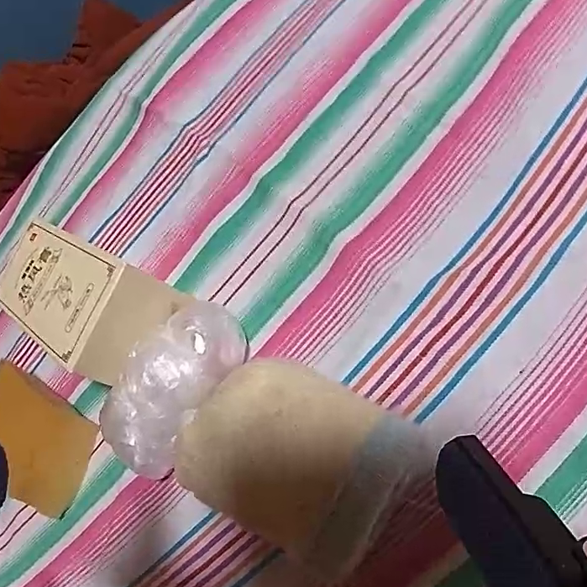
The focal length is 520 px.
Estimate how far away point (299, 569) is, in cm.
16.1
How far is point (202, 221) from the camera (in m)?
0.260
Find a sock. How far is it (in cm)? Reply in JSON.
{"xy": [290, 469], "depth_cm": 13.8}
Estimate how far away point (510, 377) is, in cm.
14.6
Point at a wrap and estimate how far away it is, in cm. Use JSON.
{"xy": [172, 385], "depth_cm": 19.1}
